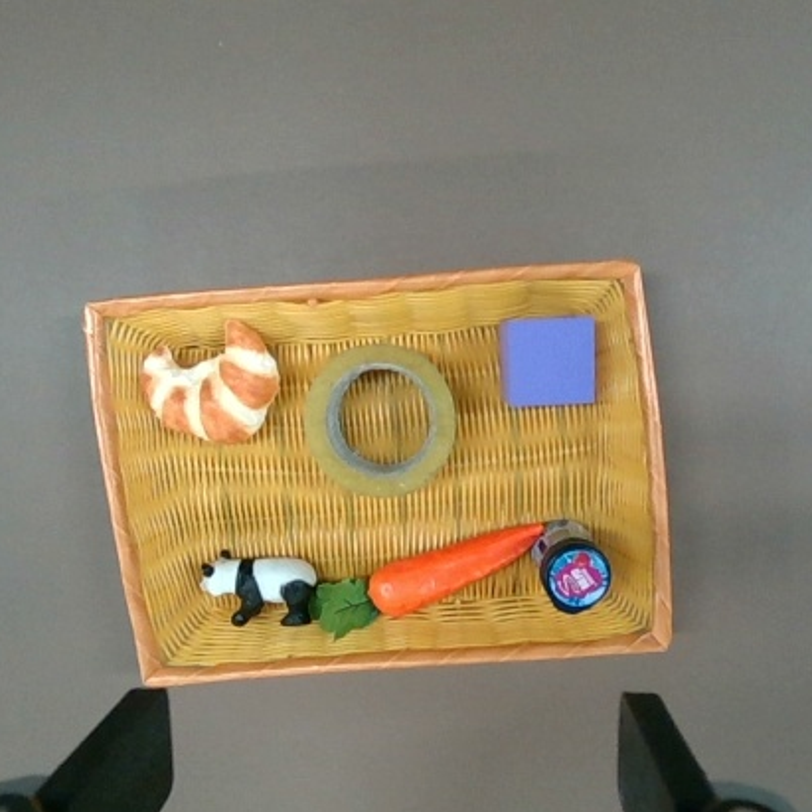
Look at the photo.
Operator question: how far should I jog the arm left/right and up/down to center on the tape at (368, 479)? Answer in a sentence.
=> Shift it 45 mm to the left and 5 mm up.
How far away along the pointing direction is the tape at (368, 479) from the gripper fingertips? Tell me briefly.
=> 402 mm.
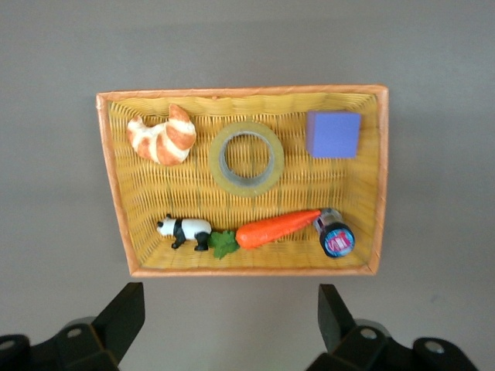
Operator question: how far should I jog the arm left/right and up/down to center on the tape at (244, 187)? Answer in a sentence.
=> Shift it 2 mm to the right and 39 mm up.
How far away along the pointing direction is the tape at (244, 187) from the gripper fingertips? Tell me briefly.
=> 288 mm.
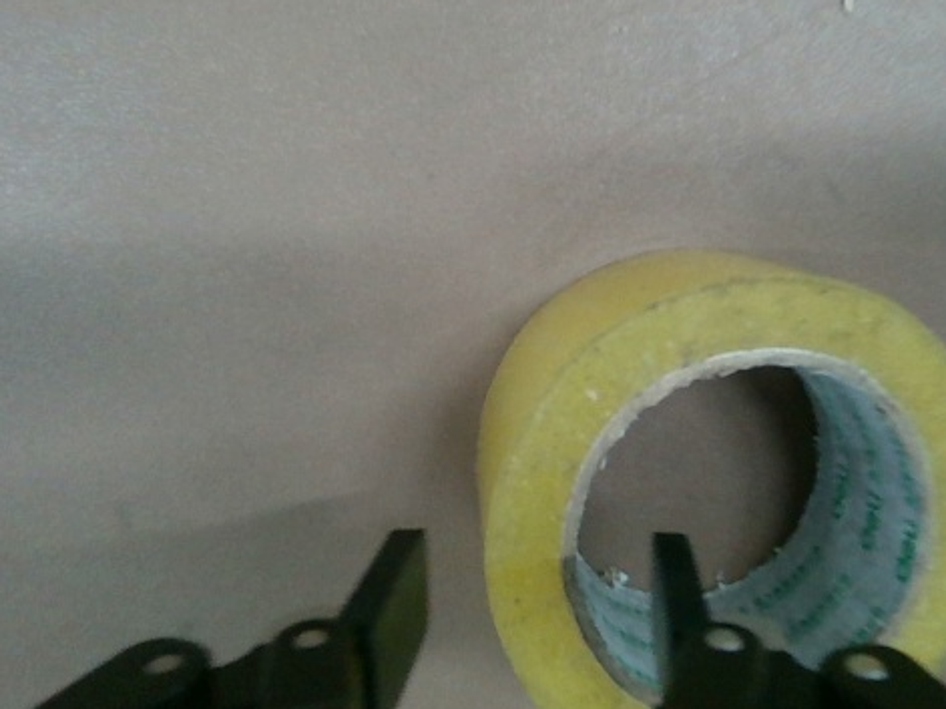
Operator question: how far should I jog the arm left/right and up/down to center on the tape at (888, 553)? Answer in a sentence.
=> Shift it 75 mm to the right and 10 mm up.
